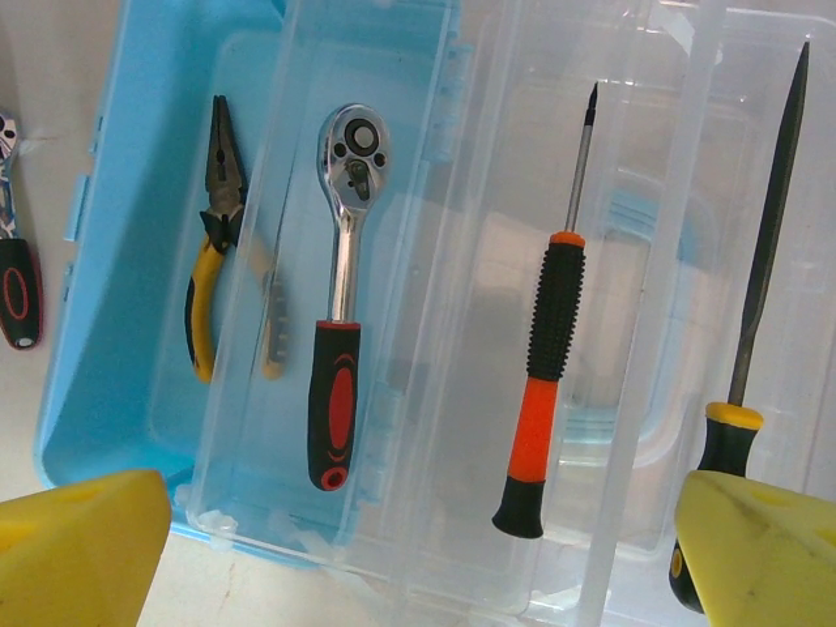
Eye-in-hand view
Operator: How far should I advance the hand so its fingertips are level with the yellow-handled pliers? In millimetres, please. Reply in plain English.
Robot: The forward offset of the yellow-handled pliers from the gripper's fingertips along the tool axis is 201 mm.
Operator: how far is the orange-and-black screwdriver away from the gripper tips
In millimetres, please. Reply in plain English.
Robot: The orange-and-black screwdriver lies roughly 81 mm from the fingertips.
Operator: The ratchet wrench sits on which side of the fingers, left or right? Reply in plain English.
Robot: To line up with the ratchet wrench, the gripper must shift left.
